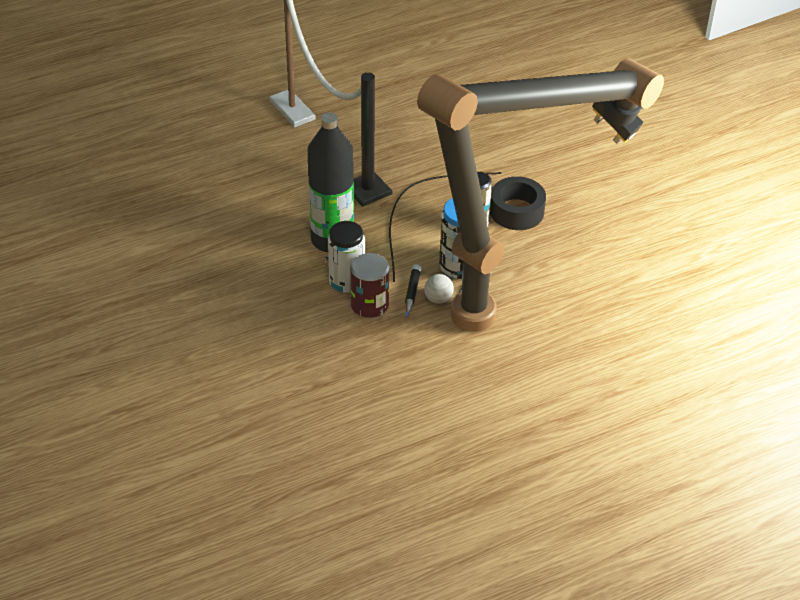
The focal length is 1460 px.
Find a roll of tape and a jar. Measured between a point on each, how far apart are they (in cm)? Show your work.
Roll of tape: at (518, 192), depth ≈ 303.9 cm
Jar: at (343, 252), depth ≈ 277.1 cm
Offset across the image ≈ 37.8 cm
Depth offset = 303.9 − 277.1 = 26.8 cm
Total distance = √(offset across the image² + depth offset²) = √(37.8² + 26.8²) = 46.3 cm
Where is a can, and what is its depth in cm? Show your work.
Position in the image: (369, 285)
Opposite edges: (369, 253), (369, 317)
Apparent size = 317 − 253 = 64 px
Real size ≈ 12.5 cm
Distance from the camera = focal length × real size / apparent size = 1460 × 12.5 / 64 = 285.2 cm
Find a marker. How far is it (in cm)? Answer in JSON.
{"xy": [412, 287], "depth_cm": 284.4}
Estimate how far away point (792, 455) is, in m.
2.594
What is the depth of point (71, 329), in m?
2.779
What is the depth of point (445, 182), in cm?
308.7
